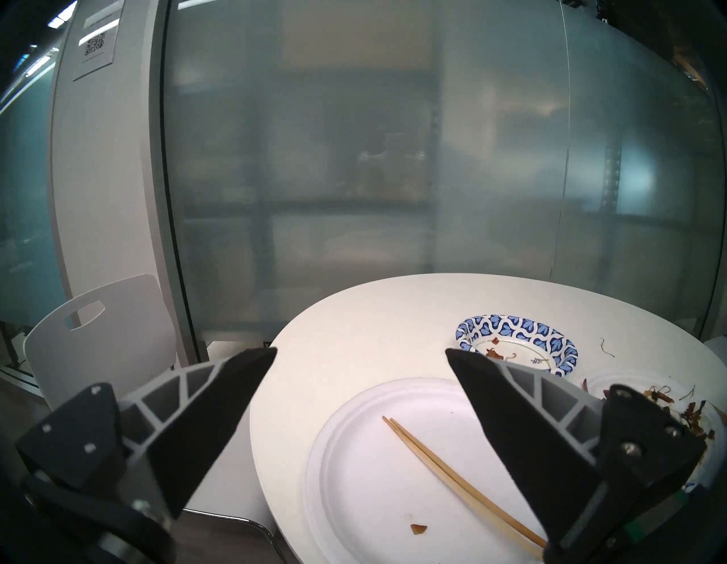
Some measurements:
z offset the point at (194,184) from the point at (479,500) (cm): 63.6
nearest to cam (the point at (245,287)|the point at (392,80)): point at (392,80)
more distant: the point at (118,367) or the point at (136,261): point at (136,261)
